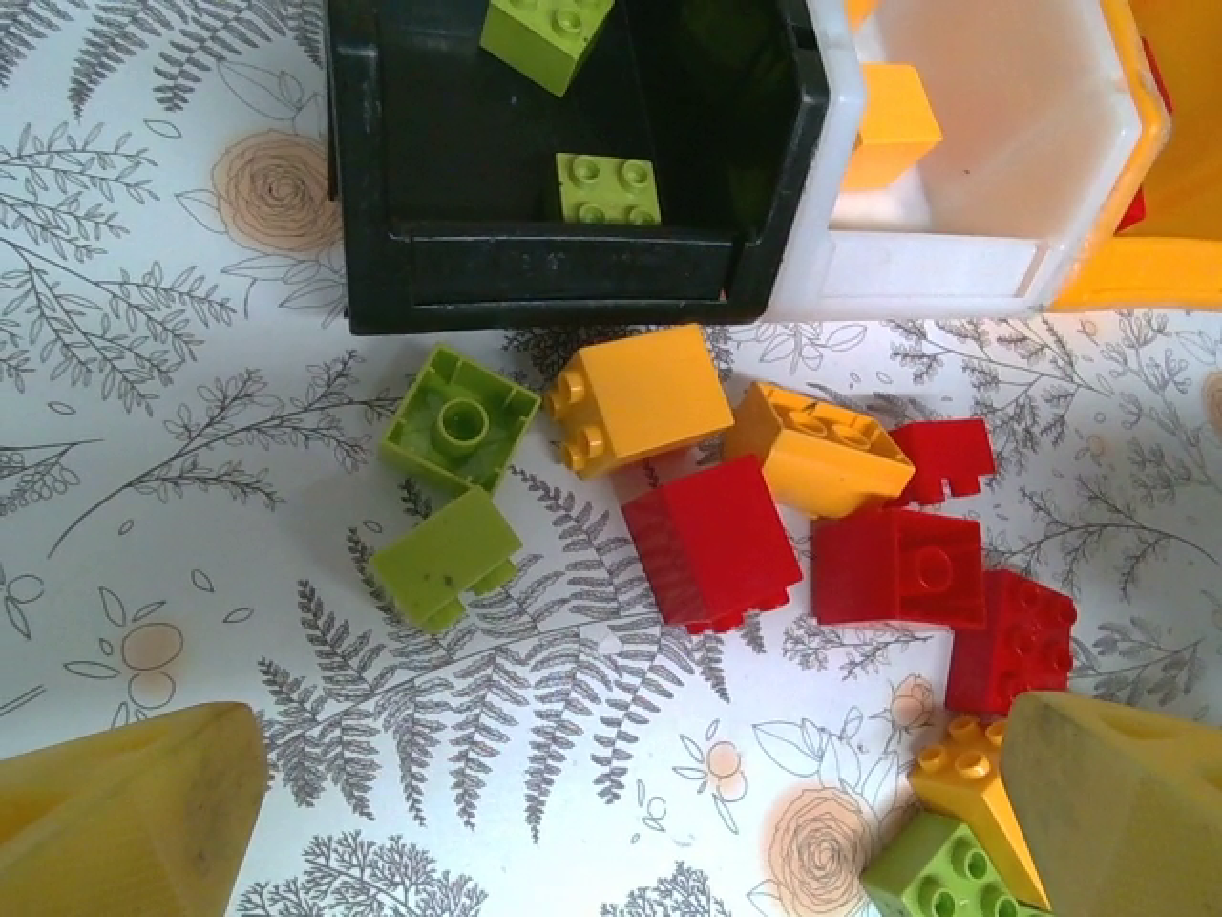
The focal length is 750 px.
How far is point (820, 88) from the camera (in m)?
0.189
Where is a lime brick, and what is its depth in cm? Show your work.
Position in the image: (604, 190)
Edges: (559, 187), (656, 190)
Size in the image = √((656 - 559)² + (190 - 187)²) = 97 px
Real size ≈ 3.1 cm
Depth = focal length × real size / size in the image = 750 × 3.1 / 97 = 24.0 cm
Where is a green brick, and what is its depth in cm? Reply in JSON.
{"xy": [545, 39], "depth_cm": 23.3}
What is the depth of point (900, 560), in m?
0.215
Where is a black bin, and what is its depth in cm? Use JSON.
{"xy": [701, 86], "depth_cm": 22.9}
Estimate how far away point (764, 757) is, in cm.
22.4
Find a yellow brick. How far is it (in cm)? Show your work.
Position in the image: (642, 396)
Edges: (558, 422), (714, 371)
Size in the image = √((714 - 558)² + (422 - 371)²) = 164 px
Real size ≈ 4.7 cm
Depth = focal length × real size / size in the image = 750 × 4.7 / 164 = 21.5 cm
